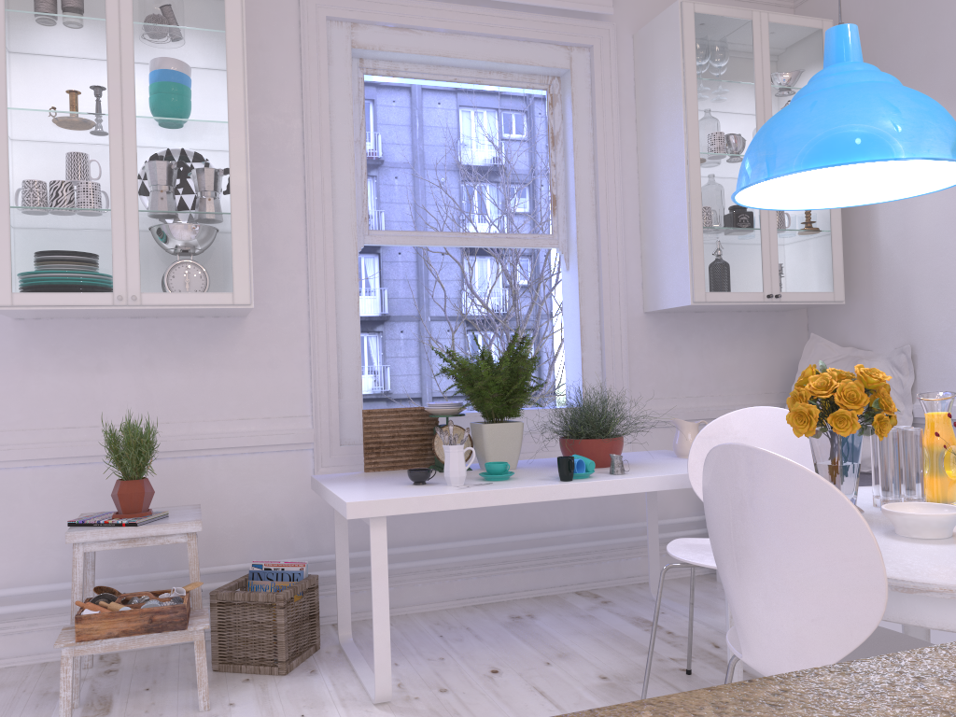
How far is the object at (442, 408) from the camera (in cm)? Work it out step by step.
Edge pixels: (424, 408), (465, 407)
Real size ~ 15.4 cm
Size in the image = sqrt((465 - 424)**2 + (408 - 407)**2) = 41 px
Focal length ~ 830 px
Depth = focal length * real size / size in the image = 830 * 15.4 / 41 = 311.8 cm
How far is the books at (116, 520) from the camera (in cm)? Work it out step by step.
Edge pixels: (69, 520), (163, 518)
Real size ~ 30.5 cm
Size in the image = sqrt((163 - 69)**2 + (520 - 518)**2) = 94 px
Depth = focal length * real size / size in the image = 830 * 30.5 / 94 = 269.3 cm
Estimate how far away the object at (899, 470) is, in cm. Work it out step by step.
Edge pixels: (896, 426), (899, 501)
Real size ~ 17.5 cm
Size in the image = sqrt((899 - 896)**2 + (501 - 426)**2) = 75 px
Depth = focal length * real size / size in the image = 830 * 17.5 / 75 = 193.7 cm
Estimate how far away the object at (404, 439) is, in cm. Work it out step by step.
Edge pixels: (363, 436), (434, 436)
Real size ~ 27.5 cm
Size in the image = 434 - 363 = 71 px
Depth = focal length * real size / size in the image = 830 * 27.5 / 71 = 321.5 cm
